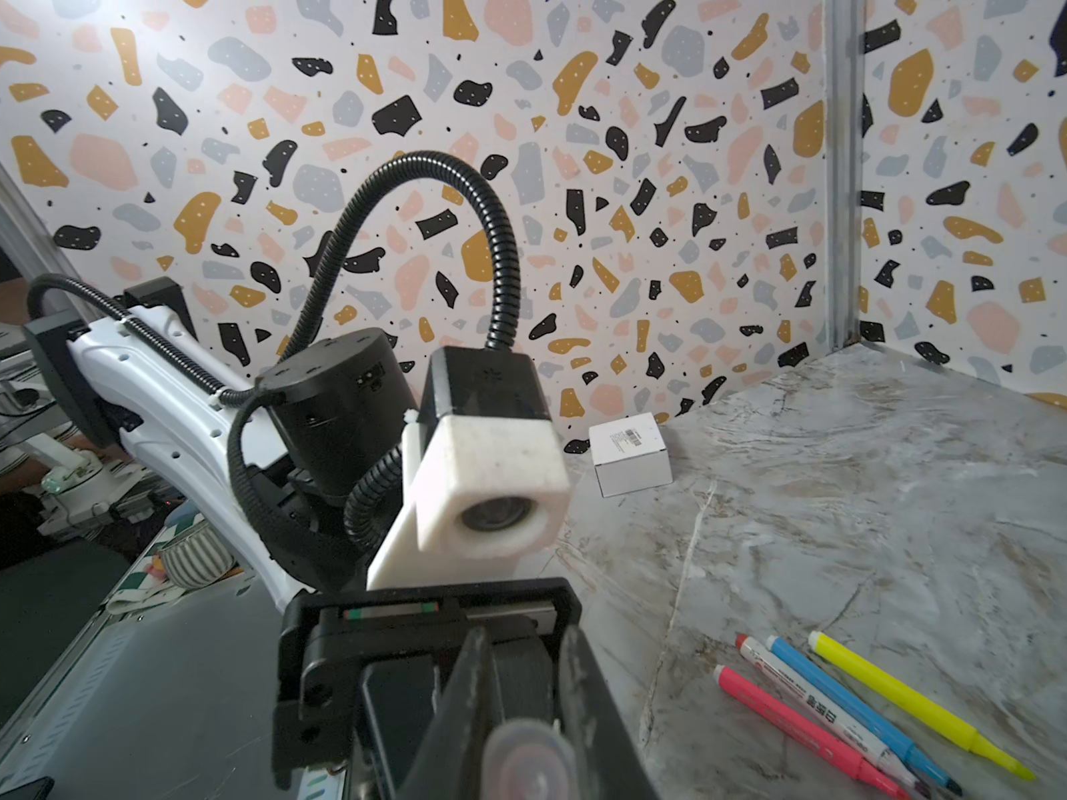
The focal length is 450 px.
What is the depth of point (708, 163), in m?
0.635
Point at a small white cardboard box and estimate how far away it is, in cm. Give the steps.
Location: (630, 454)
Edges: (593, 462), (665, 446)
Apparent size = sqrt((665 - 593)^2 + (462 - 446)^2) = 74 px
Actual size ≈ 9.0 cm
Depth = focal length * actual size / apparent size = 450 * 9.0 / 74 = 54.7 cm
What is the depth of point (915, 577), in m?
0.384
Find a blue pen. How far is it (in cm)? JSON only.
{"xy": [901, 745], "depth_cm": 28.8}
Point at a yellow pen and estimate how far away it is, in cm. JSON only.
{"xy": [950, 726], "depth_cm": 29.0}
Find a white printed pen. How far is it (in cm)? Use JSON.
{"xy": [843, 726], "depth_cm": 30.4}
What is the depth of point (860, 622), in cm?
36.8
